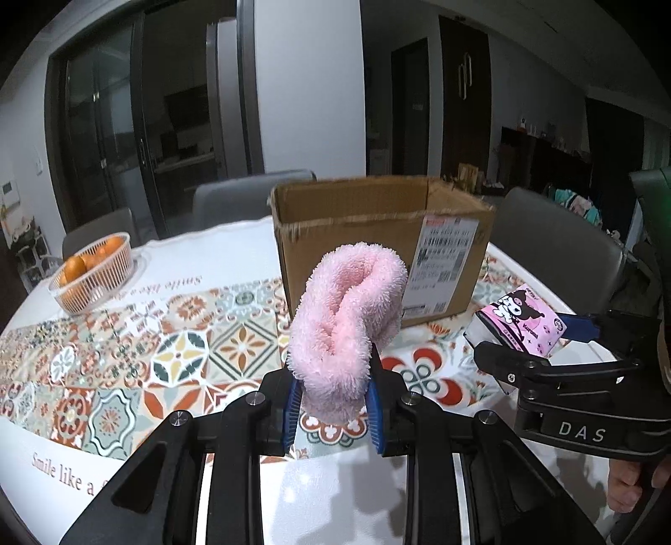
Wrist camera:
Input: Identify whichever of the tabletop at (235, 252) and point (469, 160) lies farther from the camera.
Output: Point (469, 160).
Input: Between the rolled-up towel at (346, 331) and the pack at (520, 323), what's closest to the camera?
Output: The rolled-up towel.
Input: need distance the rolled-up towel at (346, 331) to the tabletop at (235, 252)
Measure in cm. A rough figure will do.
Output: 45 cm.
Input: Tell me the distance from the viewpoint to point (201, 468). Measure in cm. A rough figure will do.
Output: 6 cm.
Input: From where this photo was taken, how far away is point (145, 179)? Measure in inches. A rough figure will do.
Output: 46 in.
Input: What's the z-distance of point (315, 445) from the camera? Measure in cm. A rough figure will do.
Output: 19 cm.
